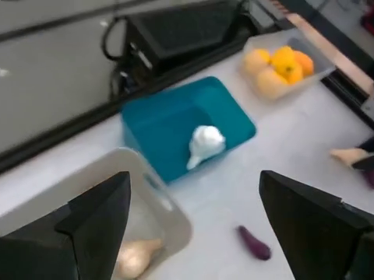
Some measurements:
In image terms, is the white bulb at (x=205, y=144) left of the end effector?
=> no
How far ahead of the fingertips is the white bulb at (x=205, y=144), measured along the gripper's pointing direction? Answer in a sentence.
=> The fingertips would draw even with the white bulb at (x=205, y=144) after a forward move of 259 mm.
